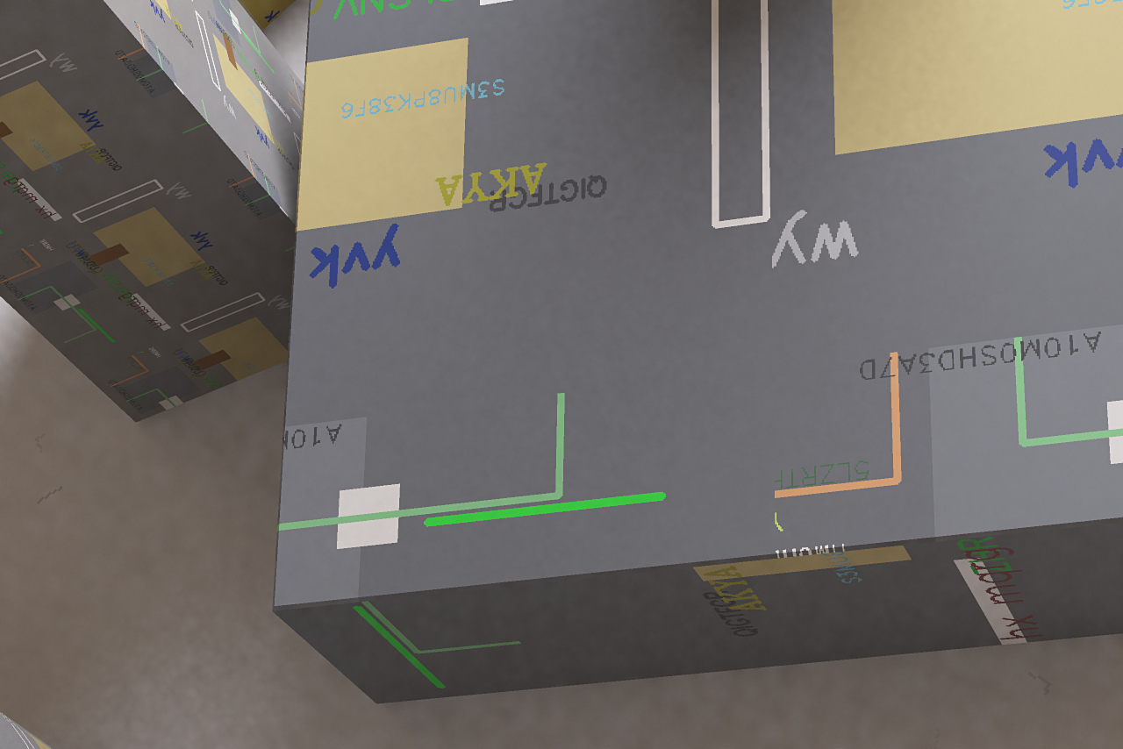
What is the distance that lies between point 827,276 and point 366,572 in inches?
4.73

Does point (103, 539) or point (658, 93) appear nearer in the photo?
point (658, 93)

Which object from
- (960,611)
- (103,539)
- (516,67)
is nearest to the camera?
(960,611)

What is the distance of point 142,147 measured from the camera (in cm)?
71.6

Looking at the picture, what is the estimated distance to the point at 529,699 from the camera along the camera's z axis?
2.459 ft

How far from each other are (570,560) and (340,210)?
0.364 ft

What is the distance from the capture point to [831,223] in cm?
70.1

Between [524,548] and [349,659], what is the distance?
0.212ft

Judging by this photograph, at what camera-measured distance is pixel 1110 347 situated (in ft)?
2.19

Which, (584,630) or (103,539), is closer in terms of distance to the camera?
(584,630)

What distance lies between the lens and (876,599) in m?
0.69

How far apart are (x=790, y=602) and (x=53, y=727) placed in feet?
0.66

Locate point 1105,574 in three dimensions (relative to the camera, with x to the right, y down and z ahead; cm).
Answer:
(11.5, 4.3, 67.8)

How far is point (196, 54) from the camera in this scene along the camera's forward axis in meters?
0.73

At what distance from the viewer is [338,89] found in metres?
0.76

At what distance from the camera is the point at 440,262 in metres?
0.73

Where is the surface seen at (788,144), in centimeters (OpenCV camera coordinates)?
(5.1, -5.1, 71.3)

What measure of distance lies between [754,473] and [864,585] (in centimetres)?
3.4

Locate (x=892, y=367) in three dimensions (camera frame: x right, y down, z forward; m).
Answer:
(0.071, -0.002, 0.682)

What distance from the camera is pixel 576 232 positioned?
0.72 meters

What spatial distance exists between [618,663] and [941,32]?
0.16 m

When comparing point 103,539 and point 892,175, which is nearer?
point 892,175

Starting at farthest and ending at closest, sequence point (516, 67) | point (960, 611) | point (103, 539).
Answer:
point (103, 539), point (516, 67), point (960, 611)
